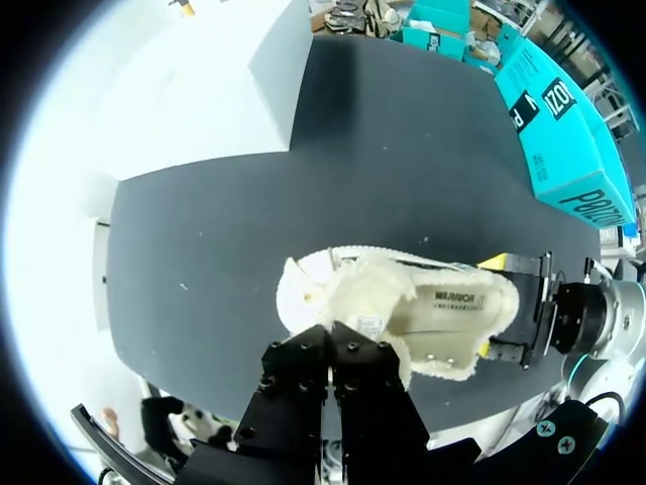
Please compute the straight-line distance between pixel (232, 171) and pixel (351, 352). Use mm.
Roughly 259 mm in a straight line.
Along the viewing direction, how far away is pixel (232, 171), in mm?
I'd estimate 248 mm.
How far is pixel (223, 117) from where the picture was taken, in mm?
That's 156 mm.
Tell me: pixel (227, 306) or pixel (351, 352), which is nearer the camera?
Should be pixel (351, 352).
